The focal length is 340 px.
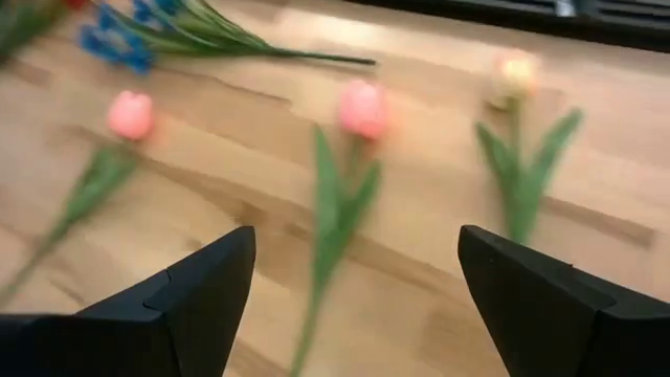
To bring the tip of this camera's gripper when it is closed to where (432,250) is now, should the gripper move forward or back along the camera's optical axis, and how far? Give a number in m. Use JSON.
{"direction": "forward", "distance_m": 0.124}

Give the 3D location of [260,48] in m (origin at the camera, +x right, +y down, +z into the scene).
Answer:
(-0.072, -0.138, 0.342)

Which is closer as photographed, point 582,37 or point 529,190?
point 529,190

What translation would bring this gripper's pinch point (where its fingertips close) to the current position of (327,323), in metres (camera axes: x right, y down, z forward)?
(-0.014, 0.074, 0.119)

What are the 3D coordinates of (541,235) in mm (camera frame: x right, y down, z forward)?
(138, 32, 222)

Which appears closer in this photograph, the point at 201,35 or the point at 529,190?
the point at 529,190

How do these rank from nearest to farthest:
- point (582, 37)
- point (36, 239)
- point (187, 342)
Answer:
point (187, 342)
point (582, 37)
point (36, 239)

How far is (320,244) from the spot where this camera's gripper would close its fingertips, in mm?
144

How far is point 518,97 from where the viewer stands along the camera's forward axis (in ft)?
0.83

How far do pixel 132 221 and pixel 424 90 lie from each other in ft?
0.91

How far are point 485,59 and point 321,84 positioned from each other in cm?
14.3

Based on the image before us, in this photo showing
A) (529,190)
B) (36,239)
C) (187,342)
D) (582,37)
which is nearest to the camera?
(187,342)

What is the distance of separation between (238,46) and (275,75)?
56mm

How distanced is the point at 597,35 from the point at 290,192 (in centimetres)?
27.1

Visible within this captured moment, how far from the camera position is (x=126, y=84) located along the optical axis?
1.224 ft

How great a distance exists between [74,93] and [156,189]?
192 millimetres

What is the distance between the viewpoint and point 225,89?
337mm

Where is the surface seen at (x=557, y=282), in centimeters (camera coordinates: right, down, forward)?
(4.6, 2.0, 6.8)

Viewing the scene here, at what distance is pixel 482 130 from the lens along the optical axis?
0.857 feet

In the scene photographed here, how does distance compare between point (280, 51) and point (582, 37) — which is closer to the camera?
point (582, 37)

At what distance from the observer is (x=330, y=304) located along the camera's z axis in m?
0.23

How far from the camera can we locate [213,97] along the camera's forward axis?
336mm

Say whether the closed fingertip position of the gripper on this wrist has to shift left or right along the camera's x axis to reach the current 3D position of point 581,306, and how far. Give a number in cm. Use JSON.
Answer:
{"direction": "right", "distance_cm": 3.5}

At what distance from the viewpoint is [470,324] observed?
21.0cm

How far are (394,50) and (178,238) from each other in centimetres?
25.0

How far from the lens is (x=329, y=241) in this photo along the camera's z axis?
0.25 meters

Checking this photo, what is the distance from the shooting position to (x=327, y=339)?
22.4 centimetres
